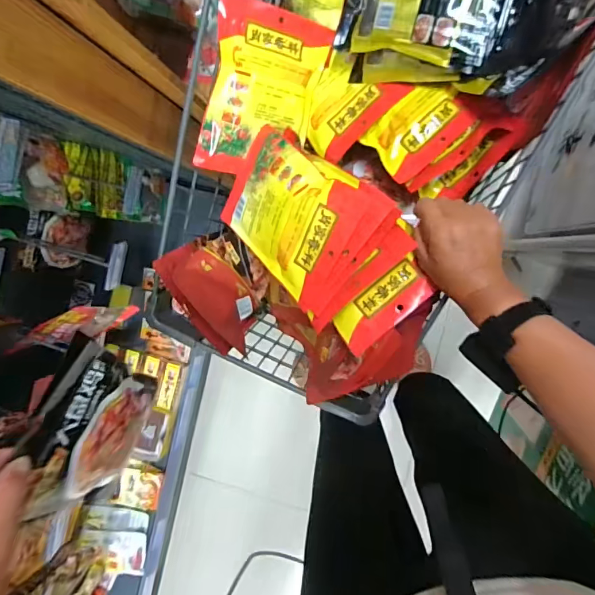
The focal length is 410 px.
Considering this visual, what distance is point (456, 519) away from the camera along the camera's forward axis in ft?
2.315

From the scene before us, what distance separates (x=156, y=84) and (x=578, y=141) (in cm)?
81.3

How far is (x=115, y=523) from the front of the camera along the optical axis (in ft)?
4.036

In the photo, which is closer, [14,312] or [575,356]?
[575,356]

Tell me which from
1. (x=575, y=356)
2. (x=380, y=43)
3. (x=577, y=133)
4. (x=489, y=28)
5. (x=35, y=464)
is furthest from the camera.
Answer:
(x=577, y=133)

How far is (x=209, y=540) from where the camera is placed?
1422mm

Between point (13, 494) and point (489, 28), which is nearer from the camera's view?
point (13, 494)

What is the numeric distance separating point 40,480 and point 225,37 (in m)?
0.517

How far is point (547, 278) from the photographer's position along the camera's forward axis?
1.090m

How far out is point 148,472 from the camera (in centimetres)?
118.3

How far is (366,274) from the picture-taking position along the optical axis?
48.9 cm

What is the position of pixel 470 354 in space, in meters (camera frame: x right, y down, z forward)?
(0.194, 0.059, 0.453)

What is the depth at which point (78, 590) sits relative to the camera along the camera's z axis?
3.379 feet

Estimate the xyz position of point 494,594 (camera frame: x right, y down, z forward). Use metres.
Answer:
(0.181, 0.265, 0.394)

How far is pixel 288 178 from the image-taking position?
50.5 centimetres

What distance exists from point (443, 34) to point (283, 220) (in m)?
0.305

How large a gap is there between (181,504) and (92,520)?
286 mm

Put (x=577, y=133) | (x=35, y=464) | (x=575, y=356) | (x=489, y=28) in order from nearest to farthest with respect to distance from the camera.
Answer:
(x=575, y=356) → (x=35, y=464) → (x=489, y=28) → (x=577, y=133)

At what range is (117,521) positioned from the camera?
123.1 cm

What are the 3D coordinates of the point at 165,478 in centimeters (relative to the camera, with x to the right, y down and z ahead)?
(-35.0, 47.5, 118.5)

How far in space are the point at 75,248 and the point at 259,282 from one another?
0.531 metres

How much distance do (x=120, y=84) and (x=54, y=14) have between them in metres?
0.115

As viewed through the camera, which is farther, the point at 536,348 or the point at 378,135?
the point at 378,135
